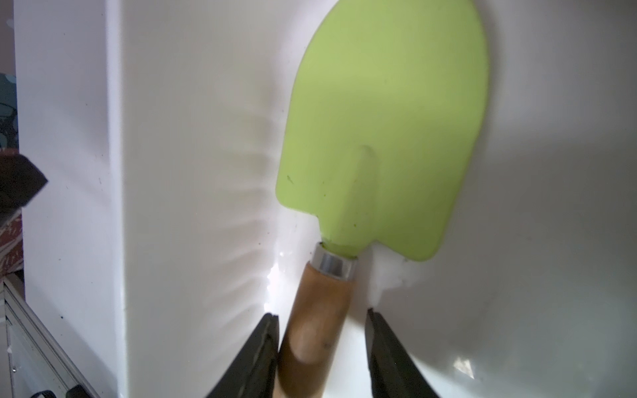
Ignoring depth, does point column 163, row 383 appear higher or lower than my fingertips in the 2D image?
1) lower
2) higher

1)

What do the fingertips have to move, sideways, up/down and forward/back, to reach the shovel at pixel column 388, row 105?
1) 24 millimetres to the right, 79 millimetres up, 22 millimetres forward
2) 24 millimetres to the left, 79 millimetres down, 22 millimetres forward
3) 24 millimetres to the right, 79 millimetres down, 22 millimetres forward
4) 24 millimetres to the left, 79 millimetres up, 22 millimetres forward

1)

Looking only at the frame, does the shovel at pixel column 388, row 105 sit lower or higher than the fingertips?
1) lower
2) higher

2)

